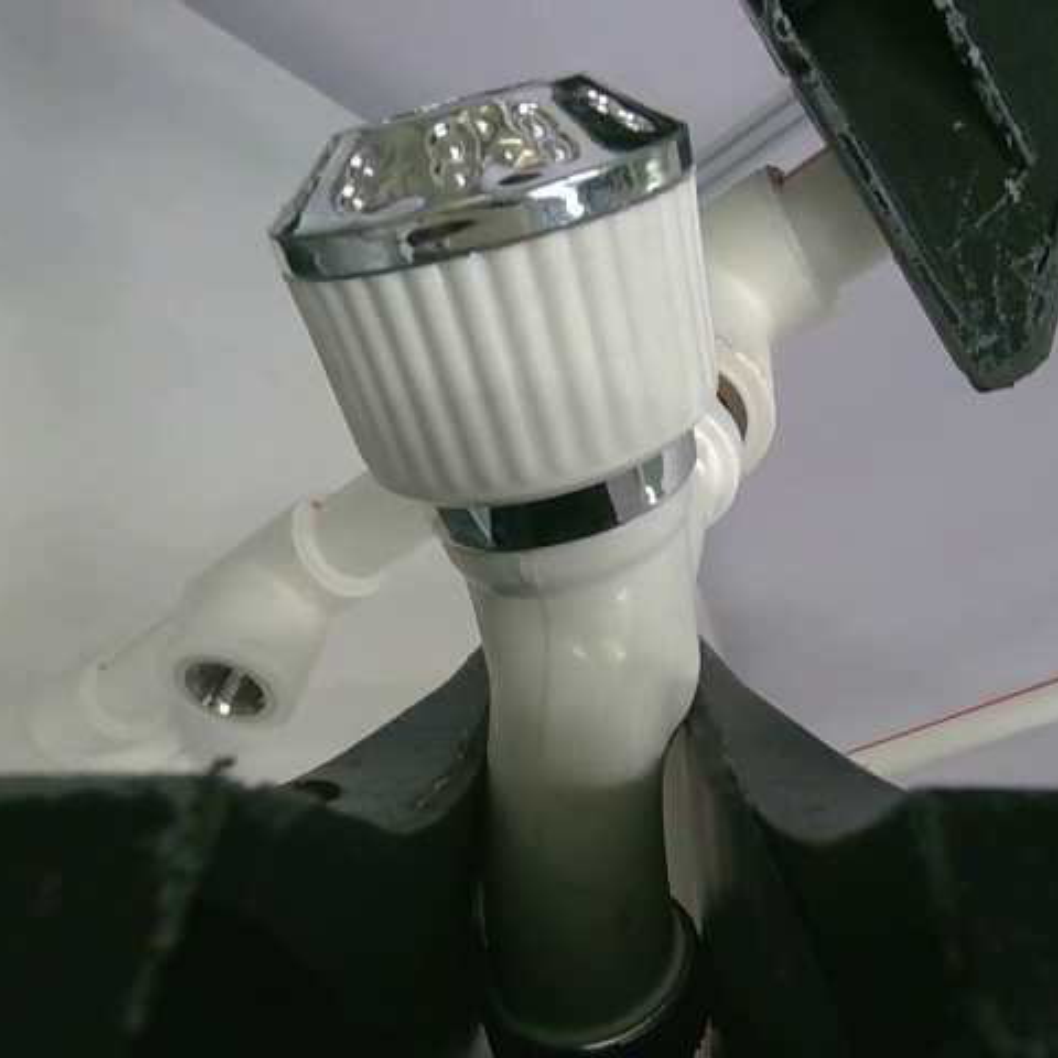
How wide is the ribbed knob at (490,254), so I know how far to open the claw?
4.1 centimeters
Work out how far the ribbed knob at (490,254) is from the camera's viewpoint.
7.7 centimeters
